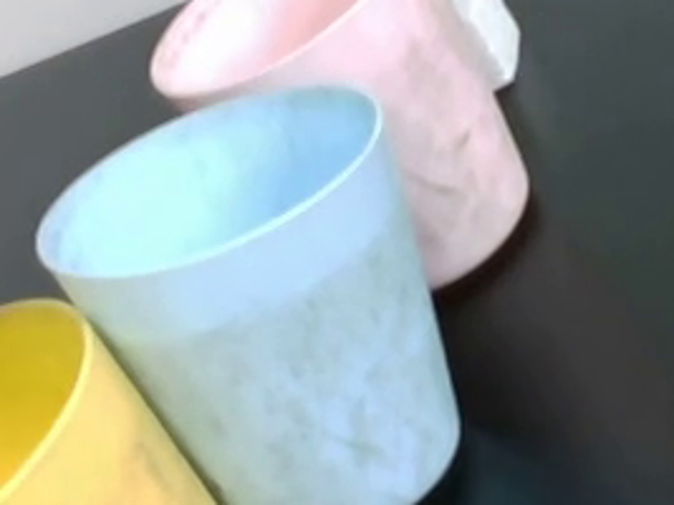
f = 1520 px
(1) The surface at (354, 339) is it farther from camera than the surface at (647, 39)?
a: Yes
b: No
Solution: b
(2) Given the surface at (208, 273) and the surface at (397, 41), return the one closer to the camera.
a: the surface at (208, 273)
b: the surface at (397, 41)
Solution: a
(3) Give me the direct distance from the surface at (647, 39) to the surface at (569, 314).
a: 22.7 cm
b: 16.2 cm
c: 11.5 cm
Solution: c
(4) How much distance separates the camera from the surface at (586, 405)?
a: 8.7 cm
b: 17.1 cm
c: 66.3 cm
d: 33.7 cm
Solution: d
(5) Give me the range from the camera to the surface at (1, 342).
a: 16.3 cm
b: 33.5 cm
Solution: b
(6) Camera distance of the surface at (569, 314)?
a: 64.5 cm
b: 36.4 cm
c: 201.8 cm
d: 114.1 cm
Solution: b
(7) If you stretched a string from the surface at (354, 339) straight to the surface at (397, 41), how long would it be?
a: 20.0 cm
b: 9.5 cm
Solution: b
